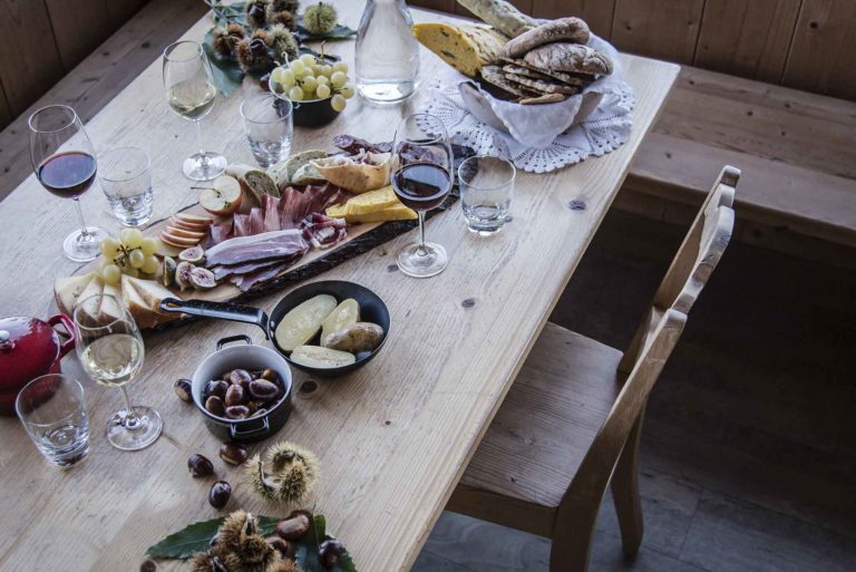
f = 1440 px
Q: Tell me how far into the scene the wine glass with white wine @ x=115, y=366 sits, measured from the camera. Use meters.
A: 1.58 m
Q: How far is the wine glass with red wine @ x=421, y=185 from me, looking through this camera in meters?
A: 1.75 m
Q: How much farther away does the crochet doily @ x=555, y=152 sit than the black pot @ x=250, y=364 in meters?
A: 0.35 m
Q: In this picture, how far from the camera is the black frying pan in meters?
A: 1.70 m
